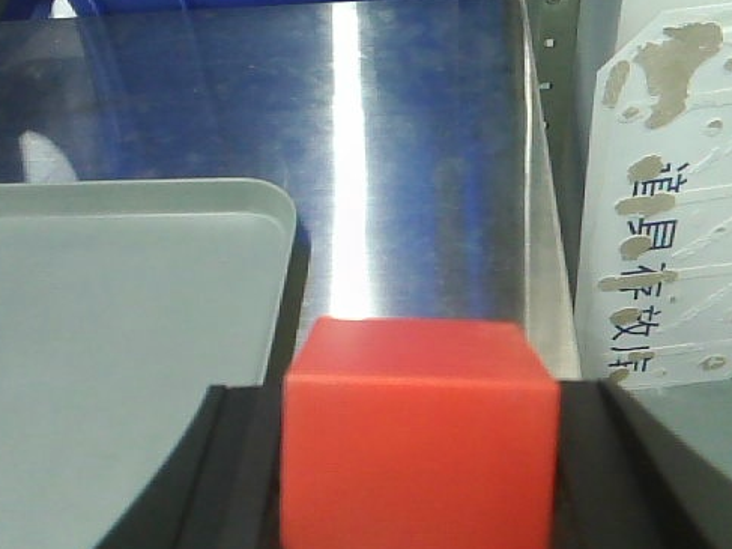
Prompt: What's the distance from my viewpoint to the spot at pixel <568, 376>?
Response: 0.308m

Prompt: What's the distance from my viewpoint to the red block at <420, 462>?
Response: 0.087m

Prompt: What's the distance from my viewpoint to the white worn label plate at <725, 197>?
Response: 0.886m

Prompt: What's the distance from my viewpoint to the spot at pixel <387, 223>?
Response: 0.377m

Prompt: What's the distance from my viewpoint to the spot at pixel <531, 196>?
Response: 0.374m

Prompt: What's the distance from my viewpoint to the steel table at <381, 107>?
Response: 0.439m

